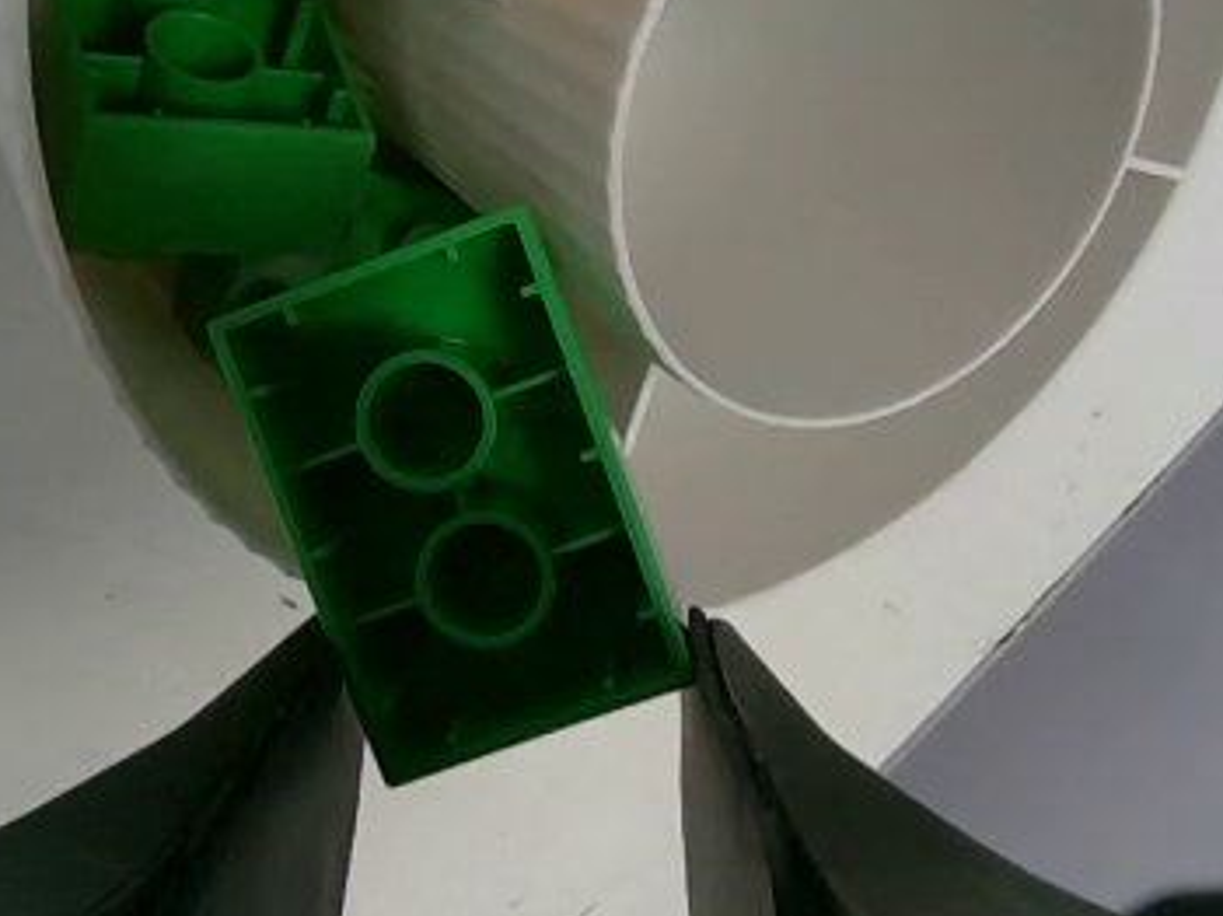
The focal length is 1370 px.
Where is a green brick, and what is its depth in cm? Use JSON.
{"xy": [414, 389], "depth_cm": 12.8}
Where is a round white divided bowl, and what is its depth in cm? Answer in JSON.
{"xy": [808, 68], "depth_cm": 15.0}
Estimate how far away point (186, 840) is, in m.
0.084
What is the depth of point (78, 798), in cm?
9.3
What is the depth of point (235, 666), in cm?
27.0
